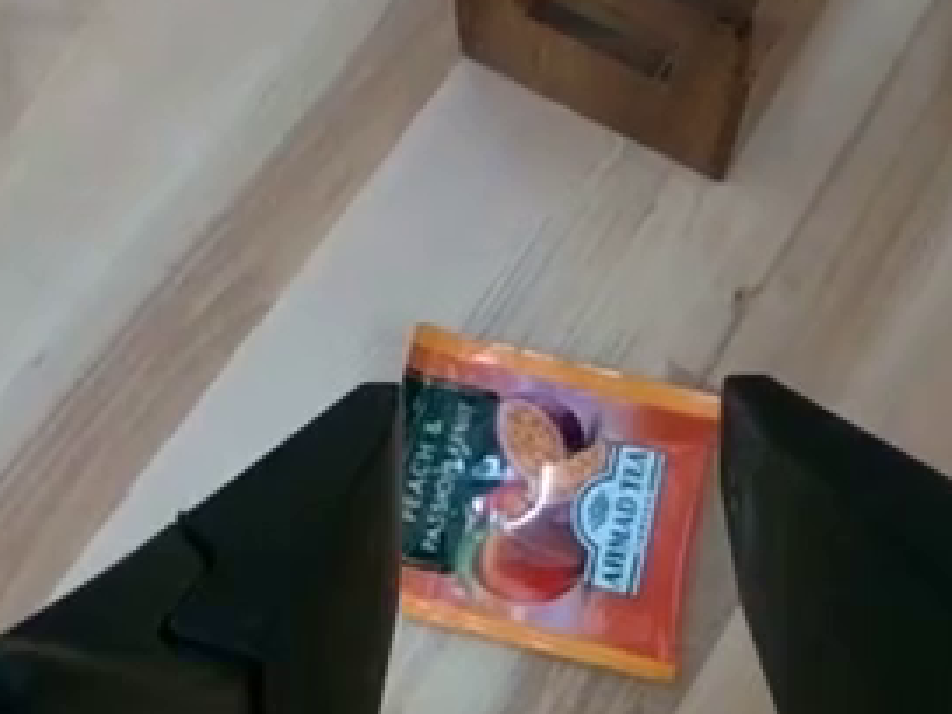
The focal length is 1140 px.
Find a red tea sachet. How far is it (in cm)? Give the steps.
Position in the image: (554, 498)
Edges: (509, 643), (575, 367)
Span in the image = √((575 - 509)² + (643 - 367)²) = 284 px
Real span ≈ 6.3 cm
Distance = focal length × real span / span in the image = 1140 × 6.3 / 284 = 25.3 cm
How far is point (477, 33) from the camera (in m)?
0.290
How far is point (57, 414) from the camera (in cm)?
27.7
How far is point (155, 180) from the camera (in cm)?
30.0
